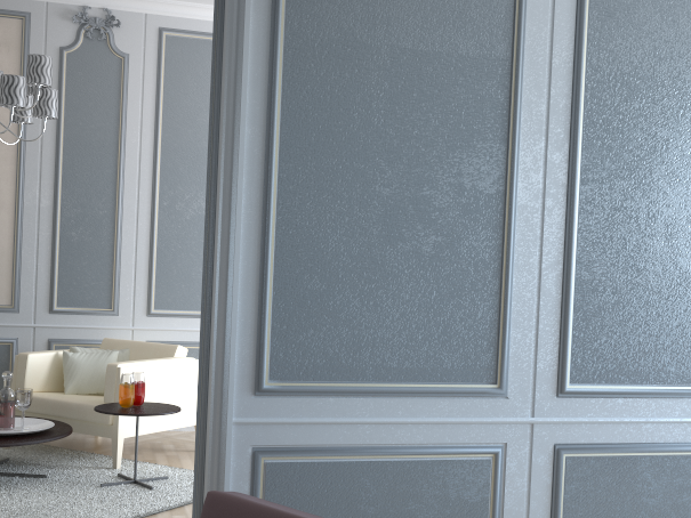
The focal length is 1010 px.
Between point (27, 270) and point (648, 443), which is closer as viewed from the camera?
point (648, 443)

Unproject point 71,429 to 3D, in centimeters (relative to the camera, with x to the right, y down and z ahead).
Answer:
(-138, 86, 521)

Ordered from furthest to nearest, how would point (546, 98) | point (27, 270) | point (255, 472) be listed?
point (27, 270), point (546, 98), point (255, 472)

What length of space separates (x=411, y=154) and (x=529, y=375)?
0.82 meters

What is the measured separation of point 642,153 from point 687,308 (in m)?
0.56

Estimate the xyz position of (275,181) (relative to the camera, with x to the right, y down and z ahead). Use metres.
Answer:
(-0.21, -0.23, 3.07)

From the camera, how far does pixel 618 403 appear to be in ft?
11.0

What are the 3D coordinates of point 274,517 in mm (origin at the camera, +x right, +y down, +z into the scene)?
(-148, 541, 2120)

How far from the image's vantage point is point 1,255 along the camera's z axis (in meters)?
6.37

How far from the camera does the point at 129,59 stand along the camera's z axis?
257 inches

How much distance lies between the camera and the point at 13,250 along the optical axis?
639 cm

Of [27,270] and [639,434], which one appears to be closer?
[639,434]

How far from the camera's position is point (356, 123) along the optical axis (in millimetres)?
3136

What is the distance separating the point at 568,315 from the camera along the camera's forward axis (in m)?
3.30

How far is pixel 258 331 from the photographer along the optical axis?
307cm

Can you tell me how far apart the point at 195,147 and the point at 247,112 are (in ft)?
12.0

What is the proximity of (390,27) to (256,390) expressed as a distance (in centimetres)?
119

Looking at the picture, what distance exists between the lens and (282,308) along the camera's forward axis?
309 cm

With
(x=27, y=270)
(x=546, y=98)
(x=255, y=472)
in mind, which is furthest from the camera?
(x=27, y=270)

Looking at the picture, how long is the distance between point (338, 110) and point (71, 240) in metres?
3.76

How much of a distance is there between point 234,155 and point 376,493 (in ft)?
3.71

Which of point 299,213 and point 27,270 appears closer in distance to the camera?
point 299,213

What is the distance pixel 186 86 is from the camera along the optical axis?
662cm
